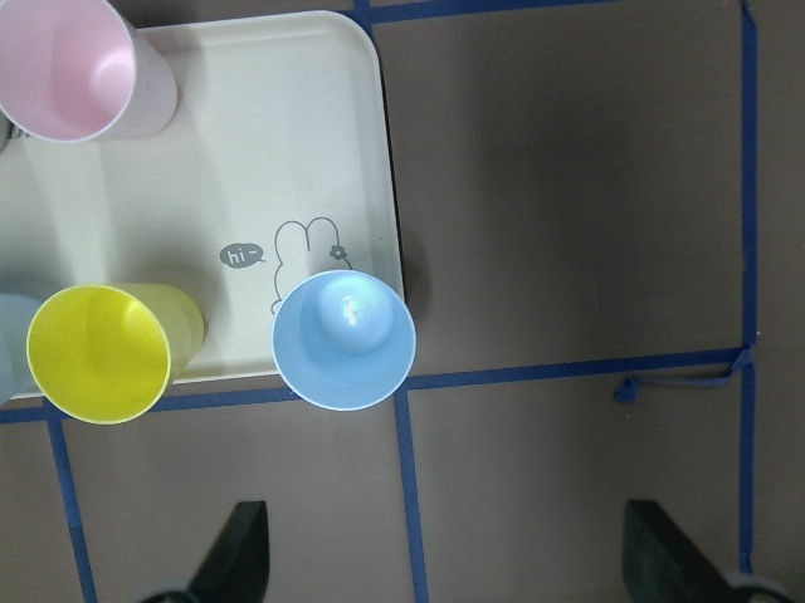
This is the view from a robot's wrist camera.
- gripper opening for the blue cup at pixel [342, 341]: 77 mm.
- direct distance the yellow cup at pixel [98, 353]–the blue cup at pixel [342, 341]: 146 mm.
